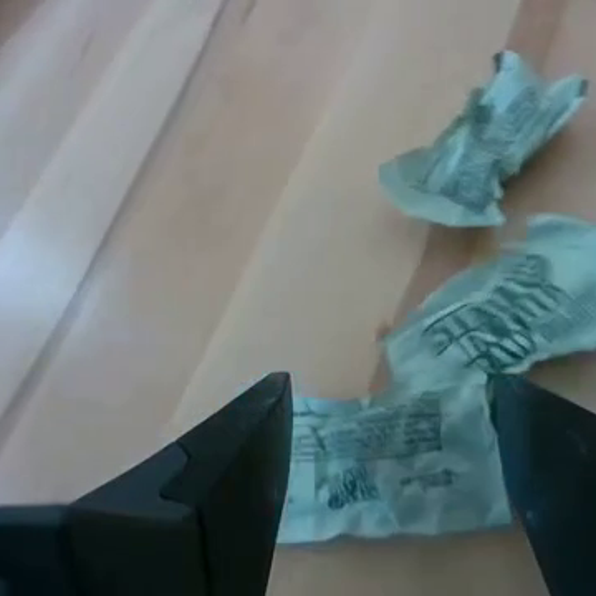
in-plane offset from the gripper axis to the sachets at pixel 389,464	0.1 cm left, 1.1 cm down
